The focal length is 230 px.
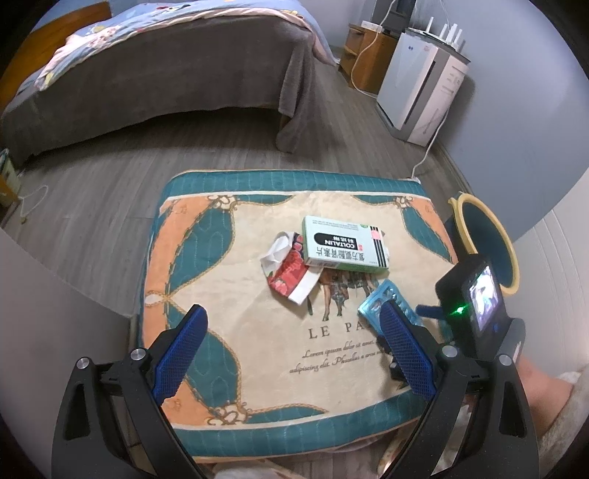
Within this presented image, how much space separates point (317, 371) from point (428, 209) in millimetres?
370

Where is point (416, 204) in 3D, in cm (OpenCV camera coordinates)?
(24.1, -7.8, 40.1)

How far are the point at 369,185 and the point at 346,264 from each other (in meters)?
0.18

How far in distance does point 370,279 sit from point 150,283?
1.015 feet

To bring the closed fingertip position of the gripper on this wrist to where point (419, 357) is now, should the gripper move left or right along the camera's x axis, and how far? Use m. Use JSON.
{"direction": "right", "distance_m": 0.047}

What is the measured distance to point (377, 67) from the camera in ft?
3.71

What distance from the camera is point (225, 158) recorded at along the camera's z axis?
72.0 centimetres

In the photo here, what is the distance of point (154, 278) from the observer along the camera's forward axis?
260mm

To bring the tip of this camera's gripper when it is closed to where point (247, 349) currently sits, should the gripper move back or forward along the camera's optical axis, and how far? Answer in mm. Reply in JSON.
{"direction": "forward", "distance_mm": 111}

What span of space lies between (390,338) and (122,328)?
1.413ft

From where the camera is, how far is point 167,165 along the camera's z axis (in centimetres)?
66.8

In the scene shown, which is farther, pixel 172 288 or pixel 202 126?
pixel 202 126

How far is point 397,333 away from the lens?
0.295 feet

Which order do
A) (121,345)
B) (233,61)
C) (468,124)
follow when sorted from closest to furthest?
(121,345), (233,61), (468,124)

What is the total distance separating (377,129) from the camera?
1012 mm

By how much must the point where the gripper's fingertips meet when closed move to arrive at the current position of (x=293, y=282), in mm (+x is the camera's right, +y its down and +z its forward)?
(-2, 12, 143)

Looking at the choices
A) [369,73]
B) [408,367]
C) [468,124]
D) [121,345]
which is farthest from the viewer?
[369,73]

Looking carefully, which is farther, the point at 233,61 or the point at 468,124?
the point at 468,124

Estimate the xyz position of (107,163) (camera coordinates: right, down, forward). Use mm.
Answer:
(-759, -323, 639)

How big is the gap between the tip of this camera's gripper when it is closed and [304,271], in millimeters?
156

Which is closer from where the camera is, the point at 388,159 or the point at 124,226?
the point at 124,226

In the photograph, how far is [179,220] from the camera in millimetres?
305

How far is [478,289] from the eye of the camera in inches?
5.74

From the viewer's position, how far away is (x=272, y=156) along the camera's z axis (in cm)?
75.8

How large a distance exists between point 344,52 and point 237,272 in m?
1.91

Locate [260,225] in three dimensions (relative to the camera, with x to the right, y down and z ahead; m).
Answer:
(-0.051, -0.026, 0.328)

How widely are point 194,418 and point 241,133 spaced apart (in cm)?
89.4
